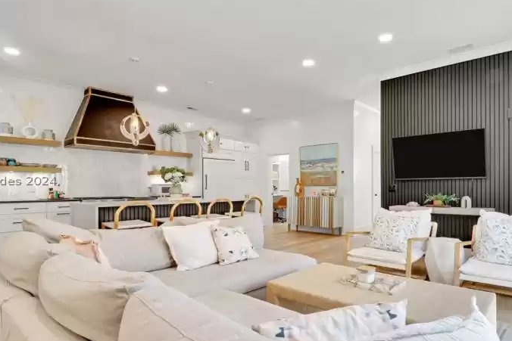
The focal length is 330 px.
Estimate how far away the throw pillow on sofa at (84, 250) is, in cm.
189.2
